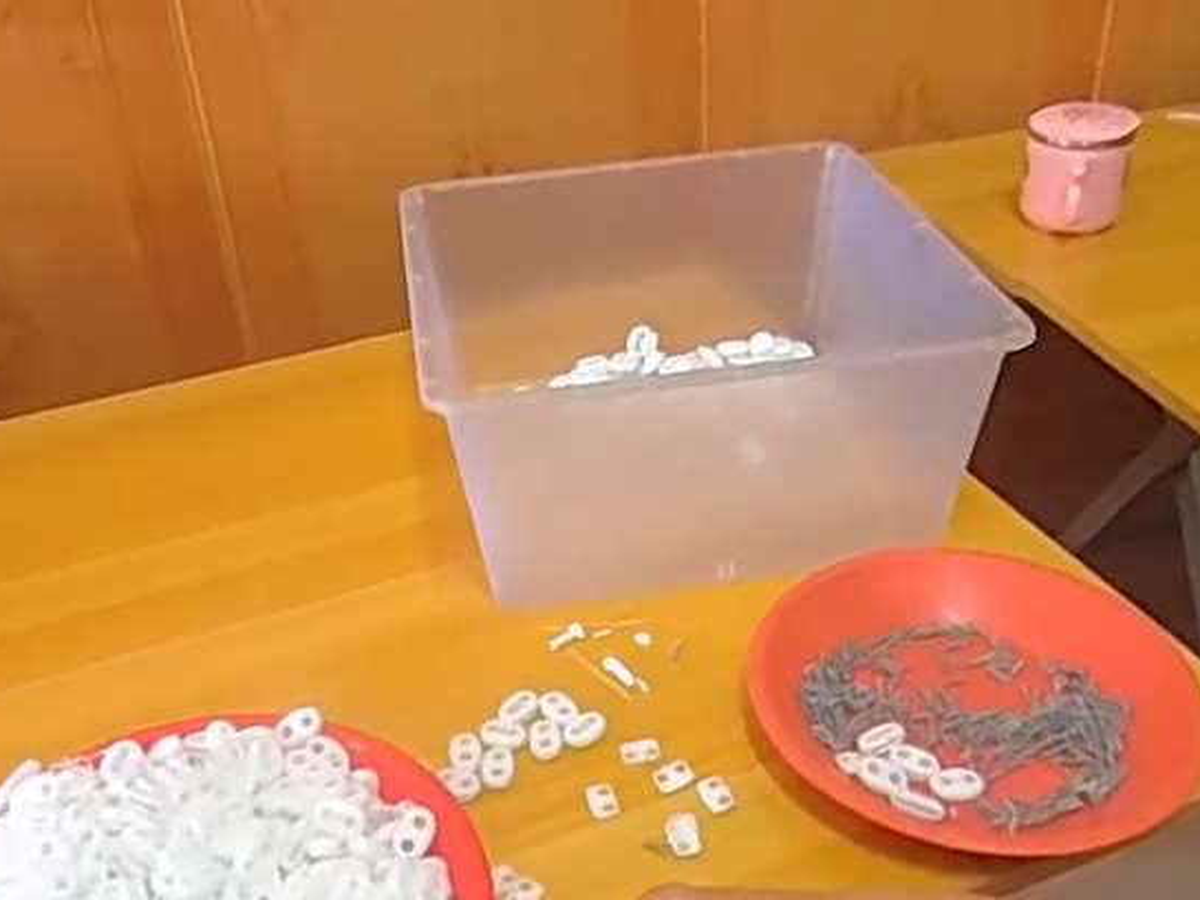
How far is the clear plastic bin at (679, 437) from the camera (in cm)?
75.5
